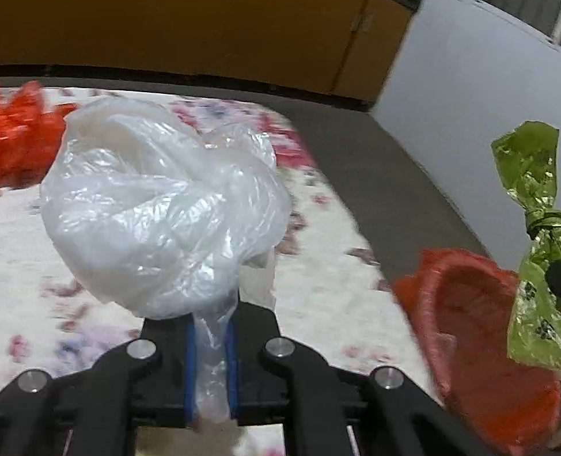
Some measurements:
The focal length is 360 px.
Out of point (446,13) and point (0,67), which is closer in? Point (0,67), it seems.
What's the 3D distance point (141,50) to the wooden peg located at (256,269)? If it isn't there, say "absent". absent
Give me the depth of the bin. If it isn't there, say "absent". That's 463 mm.
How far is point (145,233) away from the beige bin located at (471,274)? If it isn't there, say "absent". absent
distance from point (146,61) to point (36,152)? They're about 1430 mm apart.
